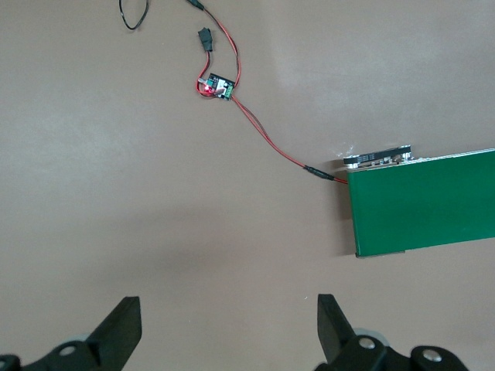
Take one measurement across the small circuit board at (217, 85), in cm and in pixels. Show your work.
Real size ~ 4.8 cm
Edge pixels: (207, 81), (231, 91)
Size in the image = sqrt((231 - 207)**2 + (91 - 81)**2) = 26 px
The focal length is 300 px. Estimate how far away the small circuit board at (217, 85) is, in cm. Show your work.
Distance from the camera = focal length * real size / size in the image = 300 * 4.8 / 26 = 55.4 cm
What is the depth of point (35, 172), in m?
0.60
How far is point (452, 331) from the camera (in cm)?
60.7
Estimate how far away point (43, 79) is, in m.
0.57
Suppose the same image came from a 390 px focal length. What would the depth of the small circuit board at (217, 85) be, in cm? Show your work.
Distance from the camera = focal length * real size / size in the image = 390 * 4.8 / 26 = 72.0 cm
